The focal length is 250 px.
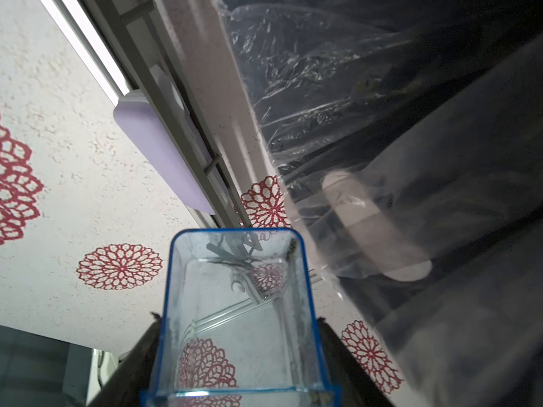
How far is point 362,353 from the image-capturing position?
2.470 ft

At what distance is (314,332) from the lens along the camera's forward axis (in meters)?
0.086

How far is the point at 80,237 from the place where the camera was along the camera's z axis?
0.409 meters

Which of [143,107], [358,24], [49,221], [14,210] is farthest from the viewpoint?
[49,221]

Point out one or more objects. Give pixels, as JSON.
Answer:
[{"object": "clear blue tray", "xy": [225, 287]}]

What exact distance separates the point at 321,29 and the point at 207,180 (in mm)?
181

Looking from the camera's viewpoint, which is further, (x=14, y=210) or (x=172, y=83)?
(x=14, y=210)

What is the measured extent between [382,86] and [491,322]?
0.123 m

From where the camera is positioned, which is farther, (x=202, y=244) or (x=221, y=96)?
(x=221, y=96)

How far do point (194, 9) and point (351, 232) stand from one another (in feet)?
0.952

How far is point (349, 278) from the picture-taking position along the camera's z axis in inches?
5.20

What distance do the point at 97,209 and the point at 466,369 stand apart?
1.538ft

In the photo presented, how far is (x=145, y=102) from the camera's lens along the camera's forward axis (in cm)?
20.9

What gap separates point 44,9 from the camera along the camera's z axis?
0.696 ft

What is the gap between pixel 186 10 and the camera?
268 millimetres

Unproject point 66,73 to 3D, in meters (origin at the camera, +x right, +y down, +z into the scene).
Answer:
(-0.236, -0.140, 0.252)

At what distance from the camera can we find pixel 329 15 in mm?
143

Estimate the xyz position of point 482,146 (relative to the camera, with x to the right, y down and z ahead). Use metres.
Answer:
(0.085, -0.022, 0.113)
